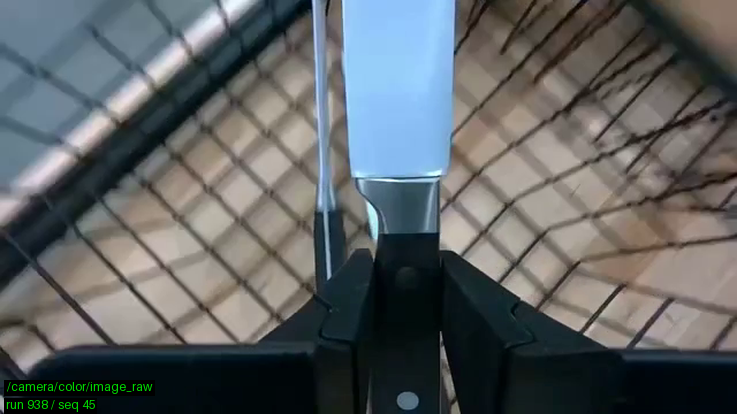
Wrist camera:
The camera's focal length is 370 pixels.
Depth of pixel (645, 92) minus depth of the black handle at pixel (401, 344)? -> 0.158 meters
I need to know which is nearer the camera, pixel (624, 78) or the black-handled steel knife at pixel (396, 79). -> The black-handled steel knife at pixel (396, 79)
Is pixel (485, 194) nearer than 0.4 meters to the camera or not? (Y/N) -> Y
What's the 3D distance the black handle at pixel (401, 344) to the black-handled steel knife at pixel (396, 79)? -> 0.061 meters
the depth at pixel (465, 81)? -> 0.243 meters
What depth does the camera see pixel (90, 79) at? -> 0.224 meters
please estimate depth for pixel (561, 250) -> 0.237 meters
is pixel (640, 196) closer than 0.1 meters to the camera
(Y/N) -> N
